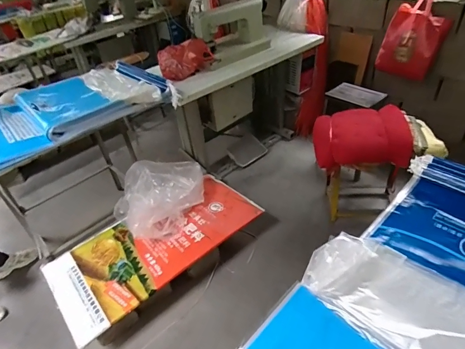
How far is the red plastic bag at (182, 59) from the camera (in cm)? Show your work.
Edges: (160, 71), (209, 47)
Actual size ≈ 31.3 cm
Apparent size = √((209 - 160)² + (71 - 47)²) = 55 px
Focal length ≈ 320 px
Depth = focal length · actual size / apparent size = 320 · 31.3 / 55 = 182.1 cm
